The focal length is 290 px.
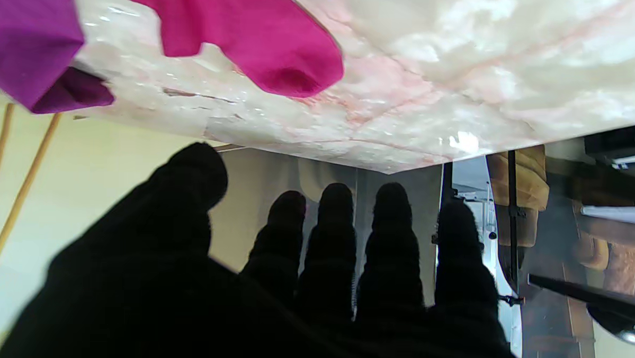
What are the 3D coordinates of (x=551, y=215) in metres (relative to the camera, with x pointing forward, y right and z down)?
(1.038, 0.832, 0.130)

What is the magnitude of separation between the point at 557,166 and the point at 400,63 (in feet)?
3.947

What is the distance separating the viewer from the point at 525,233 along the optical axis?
984 millimetres

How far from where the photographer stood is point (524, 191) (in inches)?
39.73

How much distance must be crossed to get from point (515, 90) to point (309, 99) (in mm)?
178

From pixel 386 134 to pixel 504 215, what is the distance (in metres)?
0.807

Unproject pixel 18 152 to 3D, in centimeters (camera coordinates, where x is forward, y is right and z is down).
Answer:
(47.3, -50.8, -4.4)

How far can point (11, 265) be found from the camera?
1.483 feet

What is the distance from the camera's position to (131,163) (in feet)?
1.721

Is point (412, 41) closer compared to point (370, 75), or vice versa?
point (412, 41)

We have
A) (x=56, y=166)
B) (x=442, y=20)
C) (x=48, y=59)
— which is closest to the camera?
(x=442, y=20)

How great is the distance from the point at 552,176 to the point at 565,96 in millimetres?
1066

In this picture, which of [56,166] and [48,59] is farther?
[56,166]

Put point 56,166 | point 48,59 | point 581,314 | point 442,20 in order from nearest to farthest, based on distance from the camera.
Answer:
point 442,20
point 48,59
point 56,166
point 581,314

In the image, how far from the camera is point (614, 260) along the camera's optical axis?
1105 millimetres

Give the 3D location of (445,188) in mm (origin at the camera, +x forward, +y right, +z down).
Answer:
(686, 300, 21)

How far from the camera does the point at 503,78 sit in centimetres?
21.7

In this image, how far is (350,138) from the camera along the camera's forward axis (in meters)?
0.404

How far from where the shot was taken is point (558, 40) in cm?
17.1

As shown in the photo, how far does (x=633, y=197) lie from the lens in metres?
1.158

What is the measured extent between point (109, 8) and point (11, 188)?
19.16 inches

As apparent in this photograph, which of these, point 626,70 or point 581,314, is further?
point 581,314

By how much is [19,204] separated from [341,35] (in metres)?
0.598
